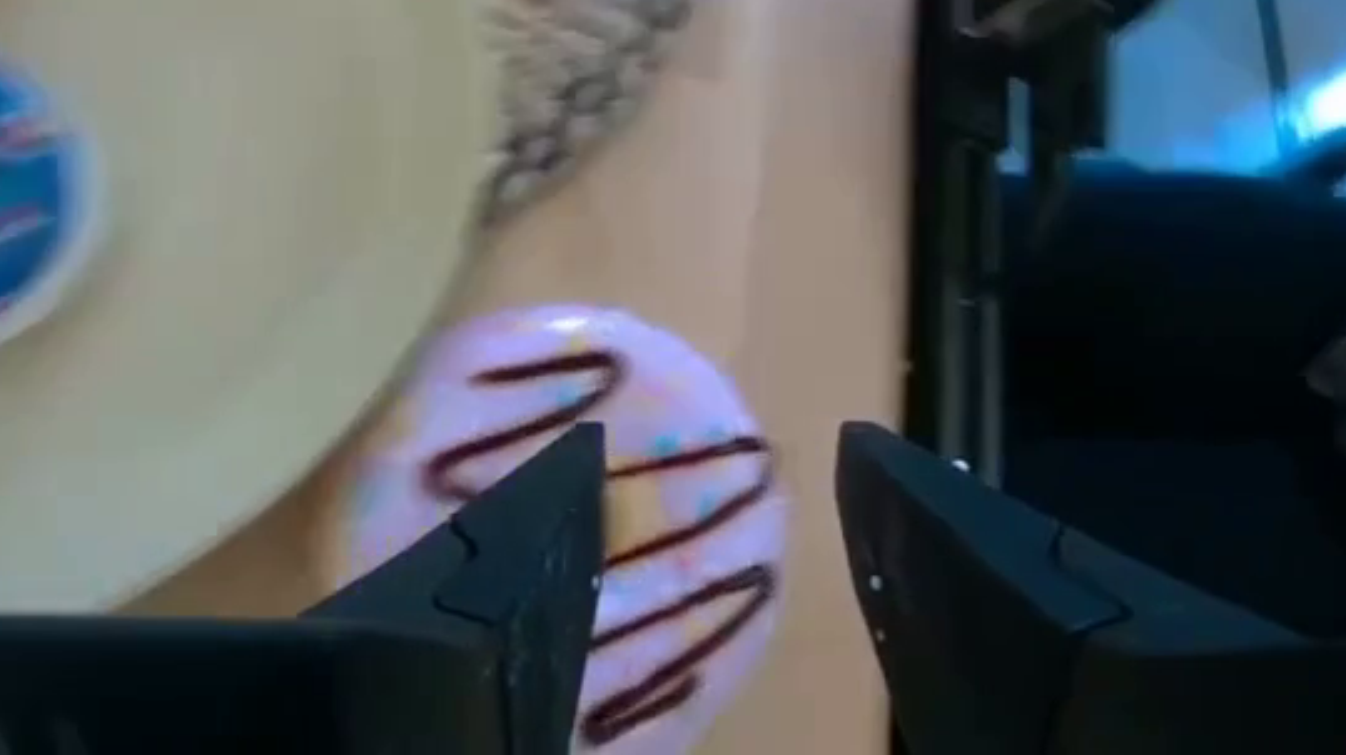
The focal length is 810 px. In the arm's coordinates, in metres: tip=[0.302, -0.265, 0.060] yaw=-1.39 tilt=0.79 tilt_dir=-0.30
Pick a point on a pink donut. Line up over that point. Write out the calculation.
Pink donut: pixel (534, 370)
Spot straight below the gripper: (592, 487)
Error right in the picture: about -0.013 m
Error up in the picture: about 0.020 m
Picture right, in the arm's axes = (cos(yaw), sin(yaw)) = (cos(-1.39), sin(-1.39)) = (0.180, -0.984)
Picture up, in the arm's axes = (-sin(yaw), cos(yaw)) = (0.984, 0.180)
Move = error right * picture right + error up * picture up = -0.013 * (0.180, -0.984) + 0.020 * (0.984, 0.180) = (0.017, 0.016) m
New position = tip + move = (0.302, -0.265) + (0.017, 0.016) = (0.319, -0.249) m
Length of the move = sqrt(0.017^2 + 0.016^2) = 0.023 m
Lined up already (within 0.02 m)? 0.023 >= 0.02, so no
